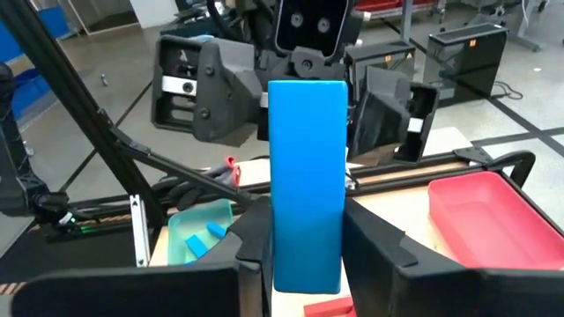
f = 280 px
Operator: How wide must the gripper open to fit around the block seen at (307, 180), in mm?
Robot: 24
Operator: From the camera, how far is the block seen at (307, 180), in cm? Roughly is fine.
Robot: 9
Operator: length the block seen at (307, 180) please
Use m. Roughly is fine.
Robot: 0.07
